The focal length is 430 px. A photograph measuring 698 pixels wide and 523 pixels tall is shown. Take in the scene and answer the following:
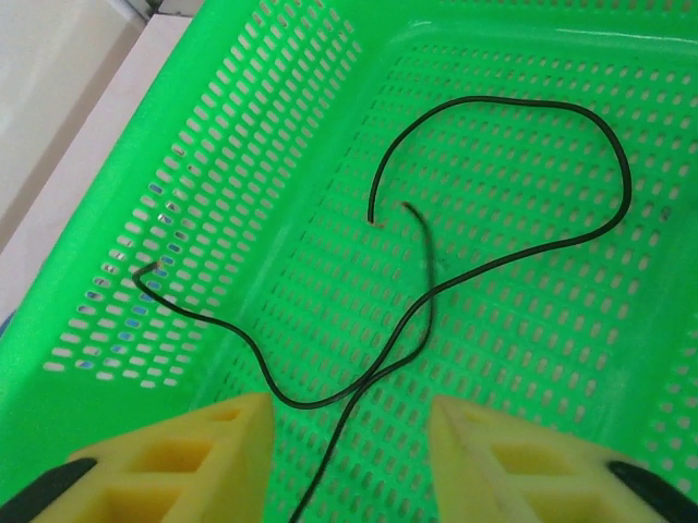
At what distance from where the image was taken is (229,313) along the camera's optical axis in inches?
9.81

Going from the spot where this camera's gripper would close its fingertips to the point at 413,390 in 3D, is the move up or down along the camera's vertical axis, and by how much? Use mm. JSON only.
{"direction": "down", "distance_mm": 27}

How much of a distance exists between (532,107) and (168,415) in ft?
0.853

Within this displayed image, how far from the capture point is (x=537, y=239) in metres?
0.200

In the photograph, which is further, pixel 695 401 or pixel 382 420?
pixel 382 420

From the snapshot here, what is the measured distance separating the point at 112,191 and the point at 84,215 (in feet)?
0.054

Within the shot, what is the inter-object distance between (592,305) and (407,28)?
19.7 cm

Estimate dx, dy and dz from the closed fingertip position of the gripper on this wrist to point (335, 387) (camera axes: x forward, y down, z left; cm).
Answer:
(12.2, 3.0, 0.7)

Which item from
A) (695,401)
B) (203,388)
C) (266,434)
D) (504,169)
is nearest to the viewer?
(266,434)

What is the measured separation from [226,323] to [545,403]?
167 millimetres

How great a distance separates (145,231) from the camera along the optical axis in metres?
0.206

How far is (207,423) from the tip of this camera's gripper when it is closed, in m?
0.032

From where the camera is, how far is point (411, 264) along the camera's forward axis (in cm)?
22.1

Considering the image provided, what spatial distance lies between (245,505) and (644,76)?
244mm

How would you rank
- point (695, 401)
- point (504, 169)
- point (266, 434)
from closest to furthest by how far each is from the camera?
1. point (266, 434)
2. point (695, 401)
3. point (504, 169)

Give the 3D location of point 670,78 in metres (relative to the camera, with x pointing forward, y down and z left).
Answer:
(0.200, -0.086, -0.152)

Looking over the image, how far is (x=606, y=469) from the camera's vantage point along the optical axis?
62mm

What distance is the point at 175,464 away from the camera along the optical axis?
7.4 centimetres

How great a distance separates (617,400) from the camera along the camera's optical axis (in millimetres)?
166

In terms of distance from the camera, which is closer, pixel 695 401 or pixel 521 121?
pixel 695 401

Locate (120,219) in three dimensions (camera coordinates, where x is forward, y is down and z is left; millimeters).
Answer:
(195, -19, 103)

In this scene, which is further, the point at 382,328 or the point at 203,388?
the point at 203,388

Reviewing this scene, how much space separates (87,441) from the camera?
206 millimetres

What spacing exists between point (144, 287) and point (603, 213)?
21.8cm

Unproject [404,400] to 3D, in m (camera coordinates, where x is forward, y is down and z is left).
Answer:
(0.201, 0.065, -0.027)

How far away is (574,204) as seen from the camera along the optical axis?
198 mm

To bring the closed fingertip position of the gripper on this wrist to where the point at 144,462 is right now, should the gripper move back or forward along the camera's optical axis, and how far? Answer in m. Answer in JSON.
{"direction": "back", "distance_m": 0.027}
